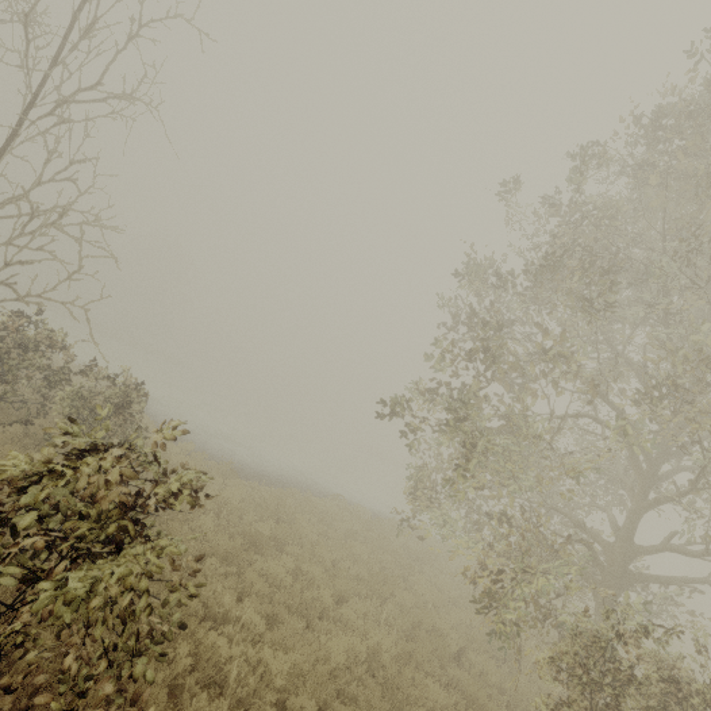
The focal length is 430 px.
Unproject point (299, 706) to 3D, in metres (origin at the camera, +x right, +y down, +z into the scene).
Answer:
(-0.69, 4.33, 5.10)

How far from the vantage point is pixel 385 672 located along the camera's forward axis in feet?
21.3

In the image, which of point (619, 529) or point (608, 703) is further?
point (619, 529)

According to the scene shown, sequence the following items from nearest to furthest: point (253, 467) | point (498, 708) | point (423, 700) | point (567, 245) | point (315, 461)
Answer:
point (423, 700) < point (498, 708) < point (567, 245) < point (253, 467) < point (315, 461)

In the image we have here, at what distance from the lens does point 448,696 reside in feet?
22.0

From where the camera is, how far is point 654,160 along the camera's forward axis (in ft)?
28.4

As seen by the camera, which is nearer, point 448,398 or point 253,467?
point 448,398

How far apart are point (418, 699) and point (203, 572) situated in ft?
12.6

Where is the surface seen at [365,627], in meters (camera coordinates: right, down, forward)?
(0.18, 5.09, 7.80)

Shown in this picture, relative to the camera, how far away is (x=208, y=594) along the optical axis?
6664 mm

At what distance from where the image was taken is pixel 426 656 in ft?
23.7

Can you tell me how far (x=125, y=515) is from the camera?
12.7 ft

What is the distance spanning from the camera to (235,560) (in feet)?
26.9

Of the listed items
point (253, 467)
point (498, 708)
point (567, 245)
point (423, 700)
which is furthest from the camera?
point (253, 467)

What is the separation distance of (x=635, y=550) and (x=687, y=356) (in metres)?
5.20

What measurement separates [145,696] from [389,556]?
1077 centimetres

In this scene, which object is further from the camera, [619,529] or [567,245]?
[619,529]

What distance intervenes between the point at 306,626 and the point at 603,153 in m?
11.0

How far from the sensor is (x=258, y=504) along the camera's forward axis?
1292 centimetres
